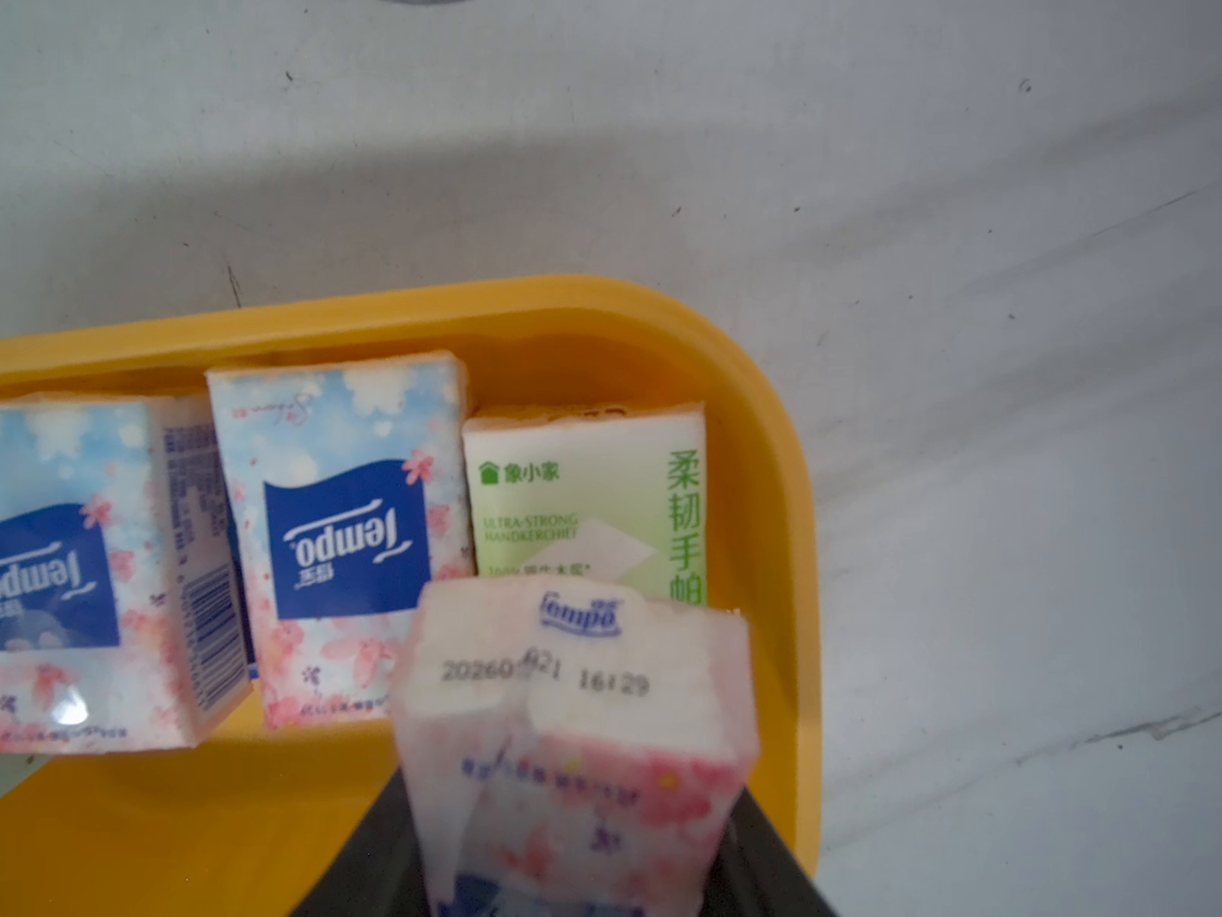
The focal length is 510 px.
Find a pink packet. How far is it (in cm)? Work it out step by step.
Location: (580, 716)
Edge pixels: (396, 745), (758, 745)
Size in the image = 758 - 396 = 362 px
True size ≈ 4.6 cm
Depth = focal length * true size / size in the image = 510 * 4.6 / 362 = 6.5 cm
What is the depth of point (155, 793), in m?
0.180
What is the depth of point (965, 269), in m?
0.156
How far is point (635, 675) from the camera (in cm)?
7.0
